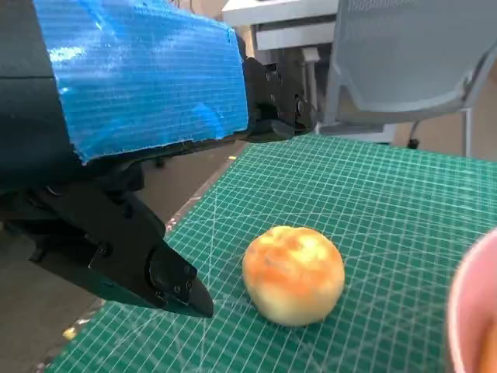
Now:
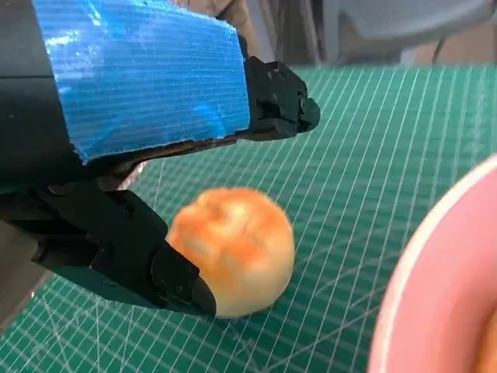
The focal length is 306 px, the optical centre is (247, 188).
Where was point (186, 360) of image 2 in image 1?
[258, 356]
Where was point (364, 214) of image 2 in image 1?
[387, 256]
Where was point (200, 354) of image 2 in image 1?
[269, 352]
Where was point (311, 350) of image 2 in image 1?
[358, 352]
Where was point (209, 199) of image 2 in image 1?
[283, 233]
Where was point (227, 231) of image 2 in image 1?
[304, 257]
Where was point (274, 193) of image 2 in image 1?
hidden
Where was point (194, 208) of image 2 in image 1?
[269, 238]
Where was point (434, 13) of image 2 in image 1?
[418, 99]
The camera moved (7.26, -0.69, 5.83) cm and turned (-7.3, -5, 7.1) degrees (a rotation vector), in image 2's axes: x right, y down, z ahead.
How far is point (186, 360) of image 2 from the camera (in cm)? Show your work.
Match in image 1: (258, 356)
Lens distortion: small
With the camera's turn undone = (258, 356) rotated by (7.3, 5, -7.1) degrees = (301, 306)
Parallax in x = 301 - 186 = 115 px
Pixels from centre = 301 - 247 = 54 px
Depth = (focal length × move right - pixels from centre × move ahead) / parallax = (306 × 7.26 - 54 × 5.83) / 115 = (2221.56 - 314.82) / 115 = 1906.74 / 115 = 16.6 cm
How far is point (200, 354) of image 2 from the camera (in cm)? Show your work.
Match in image 1: (269, 352)
Lens distortion: small
With the camera's turn undone = (269, 352) rotated by (7.3, 5, -7.1) degrees = (311, 301)
Parallax in x = 311 - 200 = 111 px
Pixels from centre = 311 - 247 = 64 px
Depth = (focal length × move right - pixels from centre × move ahead) / parallax = (306 × 7.26 - 64 × 5.83) / 111 = (2221.56 - 373.12) / 111 = 1848.44 / 111 = 16.7 cm
